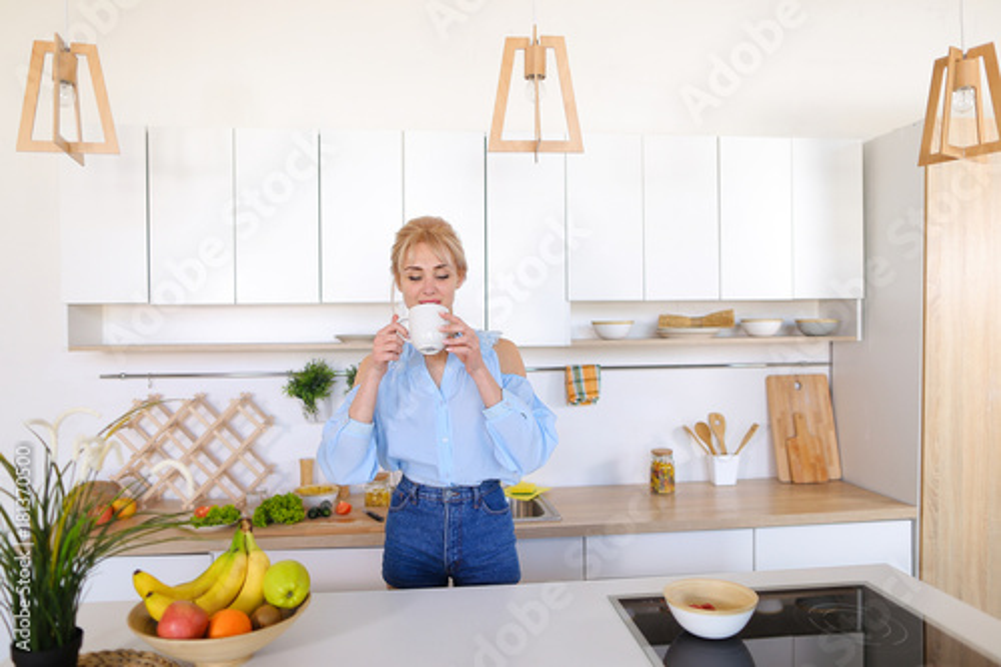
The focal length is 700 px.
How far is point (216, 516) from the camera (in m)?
2.209
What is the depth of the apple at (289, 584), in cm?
107.3
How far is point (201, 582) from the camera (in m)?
1.104
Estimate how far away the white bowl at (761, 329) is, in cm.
269.1
